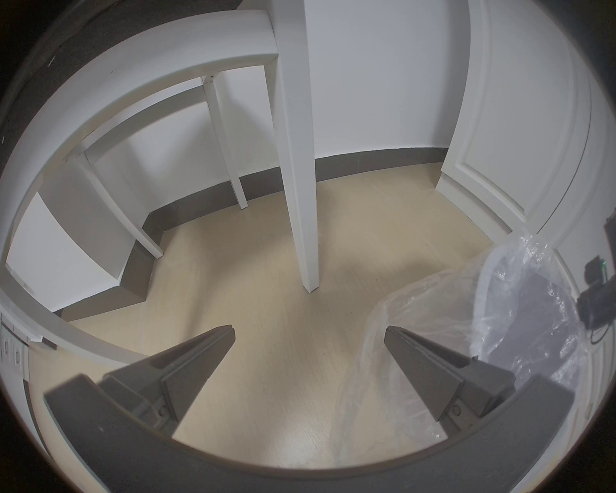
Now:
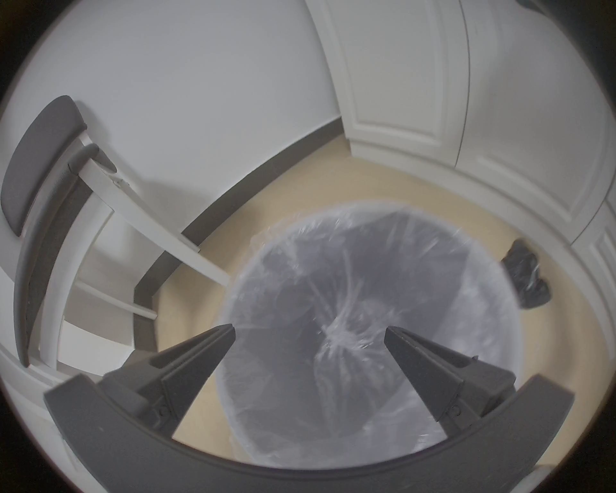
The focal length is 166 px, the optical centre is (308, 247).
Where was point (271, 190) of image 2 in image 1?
[349, 182]
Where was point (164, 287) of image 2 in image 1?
[185, 227]
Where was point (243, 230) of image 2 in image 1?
hidden
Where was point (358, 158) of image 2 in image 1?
[440, 194]
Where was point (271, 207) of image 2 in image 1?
[348, 200]
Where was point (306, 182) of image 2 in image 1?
[388, 192]
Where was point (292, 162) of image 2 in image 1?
[375, 167]
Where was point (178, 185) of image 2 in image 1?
[264, 125]
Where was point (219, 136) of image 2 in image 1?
[331, 101]
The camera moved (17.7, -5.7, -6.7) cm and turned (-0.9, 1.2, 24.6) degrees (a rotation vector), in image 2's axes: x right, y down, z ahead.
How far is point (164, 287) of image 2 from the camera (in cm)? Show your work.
Match in image 1: (185, 227)
Lens distortion: too large to triangulate
Depth ≈ 55.9 cm
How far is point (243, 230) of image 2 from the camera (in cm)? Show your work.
Match in image 1: hidden, so can't triangulate
Depth ≈ 57.2 cm
